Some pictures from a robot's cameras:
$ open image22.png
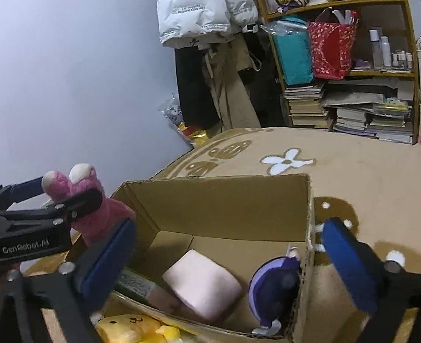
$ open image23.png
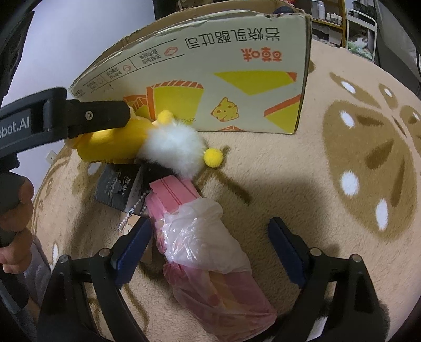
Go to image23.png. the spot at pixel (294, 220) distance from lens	105 mm
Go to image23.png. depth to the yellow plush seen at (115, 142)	105 mm
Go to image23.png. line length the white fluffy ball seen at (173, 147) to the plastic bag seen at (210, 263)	82 mm
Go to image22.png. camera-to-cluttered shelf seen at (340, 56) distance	724 mm
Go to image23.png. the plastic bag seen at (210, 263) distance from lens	86 mm
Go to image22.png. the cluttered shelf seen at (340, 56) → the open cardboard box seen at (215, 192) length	853 mm
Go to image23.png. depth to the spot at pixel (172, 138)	118 mm
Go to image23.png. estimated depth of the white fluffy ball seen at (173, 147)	115 mm
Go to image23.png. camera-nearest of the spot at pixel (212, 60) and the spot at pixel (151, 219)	the spot at pixel (212, 60)
